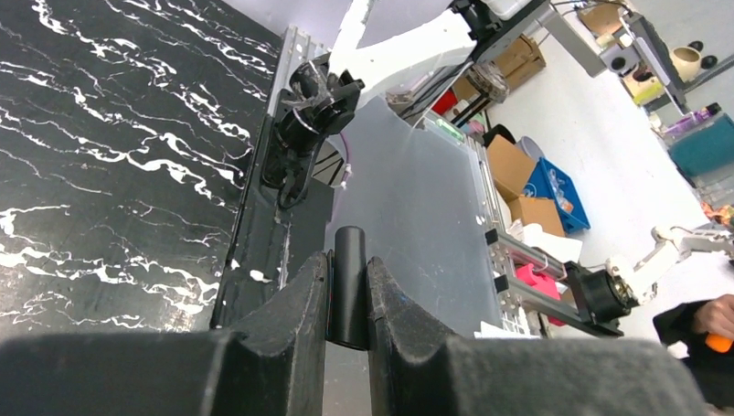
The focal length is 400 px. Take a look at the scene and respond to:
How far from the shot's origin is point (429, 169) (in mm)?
819

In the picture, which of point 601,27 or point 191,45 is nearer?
point 191,45

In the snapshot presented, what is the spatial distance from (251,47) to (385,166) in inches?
12.03

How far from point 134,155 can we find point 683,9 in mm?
3186

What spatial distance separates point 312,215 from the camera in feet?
1.811

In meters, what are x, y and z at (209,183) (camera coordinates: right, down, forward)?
(-0.190, -0.030, 0.470)

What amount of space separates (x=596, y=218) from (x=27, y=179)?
2595mm

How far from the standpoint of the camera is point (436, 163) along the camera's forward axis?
85.4 centimetres

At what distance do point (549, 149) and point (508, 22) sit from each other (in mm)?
2435

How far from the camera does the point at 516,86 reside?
316.6cm

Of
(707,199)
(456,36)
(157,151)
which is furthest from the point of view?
(707,199)

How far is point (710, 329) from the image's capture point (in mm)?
777

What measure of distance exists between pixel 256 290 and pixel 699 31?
9.879 ft

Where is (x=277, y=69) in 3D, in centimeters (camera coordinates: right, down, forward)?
(-15.2, -23.4, 66.4)

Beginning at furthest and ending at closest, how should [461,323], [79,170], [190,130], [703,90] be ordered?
[703,90], [461,323], [190,130], [79,170]

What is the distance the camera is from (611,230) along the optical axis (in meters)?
2.262

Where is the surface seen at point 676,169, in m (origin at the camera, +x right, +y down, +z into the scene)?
(1.644, -0.203, 2.136)

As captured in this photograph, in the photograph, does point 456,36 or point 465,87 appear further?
point 465,87

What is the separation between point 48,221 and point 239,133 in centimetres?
25.5

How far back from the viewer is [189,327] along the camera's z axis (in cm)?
37.5

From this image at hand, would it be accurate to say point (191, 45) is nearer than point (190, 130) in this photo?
No

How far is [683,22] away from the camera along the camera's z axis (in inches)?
95.58

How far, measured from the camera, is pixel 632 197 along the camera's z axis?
2238mm
